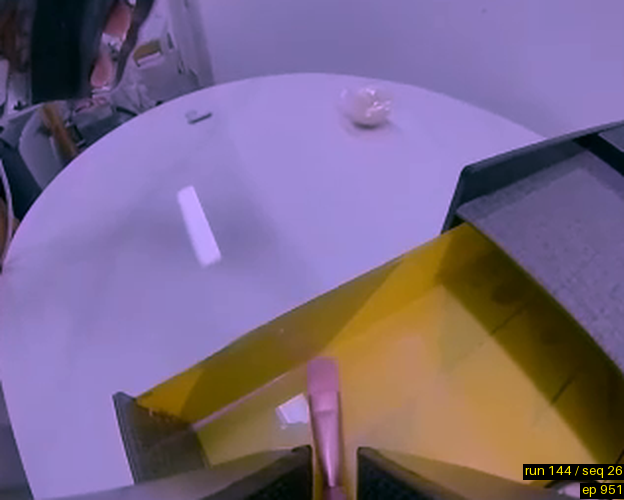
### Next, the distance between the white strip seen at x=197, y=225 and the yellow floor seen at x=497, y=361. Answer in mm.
221 mm

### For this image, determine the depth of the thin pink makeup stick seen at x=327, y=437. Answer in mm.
116 mm

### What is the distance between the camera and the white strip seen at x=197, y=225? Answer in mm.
227 mm

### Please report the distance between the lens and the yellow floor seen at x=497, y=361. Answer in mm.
126 mm

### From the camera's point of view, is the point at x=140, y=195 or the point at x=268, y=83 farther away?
The point at x=268, y=83

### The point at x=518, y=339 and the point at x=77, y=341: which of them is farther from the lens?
The point at x=77, y=341

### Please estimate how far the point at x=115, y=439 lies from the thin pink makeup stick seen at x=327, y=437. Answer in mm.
114 mm

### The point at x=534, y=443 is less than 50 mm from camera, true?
No

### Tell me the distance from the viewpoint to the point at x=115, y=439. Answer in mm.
122 mm

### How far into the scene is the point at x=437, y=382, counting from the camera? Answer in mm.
123 mm

